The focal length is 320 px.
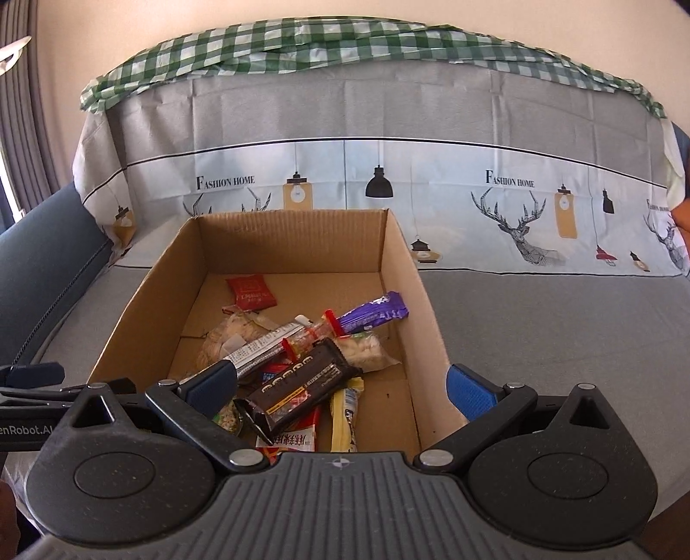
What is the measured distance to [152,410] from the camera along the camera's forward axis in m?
0.08

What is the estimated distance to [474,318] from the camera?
1.417ft

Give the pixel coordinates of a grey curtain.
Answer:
(26,107)

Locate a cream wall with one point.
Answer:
(108,30)

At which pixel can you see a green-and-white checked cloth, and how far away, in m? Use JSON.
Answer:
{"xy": [301, 43], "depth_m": 0.498}

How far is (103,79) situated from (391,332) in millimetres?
787

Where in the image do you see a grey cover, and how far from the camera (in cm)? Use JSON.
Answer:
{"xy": [538, 327], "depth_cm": 41.1}

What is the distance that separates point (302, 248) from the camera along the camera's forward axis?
45.0 centimetres

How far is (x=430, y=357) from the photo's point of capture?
256 millimetres

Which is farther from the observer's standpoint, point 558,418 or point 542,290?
point 542,290

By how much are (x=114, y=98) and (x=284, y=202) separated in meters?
0.47

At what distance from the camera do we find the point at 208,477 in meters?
0.05

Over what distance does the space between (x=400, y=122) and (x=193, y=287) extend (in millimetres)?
494

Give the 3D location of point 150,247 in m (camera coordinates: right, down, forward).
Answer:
(-0.385, -0.083, 0.571)

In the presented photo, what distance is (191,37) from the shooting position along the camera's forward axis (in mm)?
491

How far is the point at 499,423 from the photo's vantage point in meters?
0.07

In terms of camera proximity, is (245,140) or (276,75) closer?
(276,75)

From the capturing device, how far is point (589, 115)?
1.802 feet

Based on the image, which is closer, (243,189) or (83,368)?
(83,368)

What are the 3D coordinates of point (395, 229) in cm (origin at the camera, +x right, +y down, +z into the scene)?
(6.6, -7.1, 38.2)

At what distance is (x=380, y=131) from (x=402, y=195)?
14.1cm
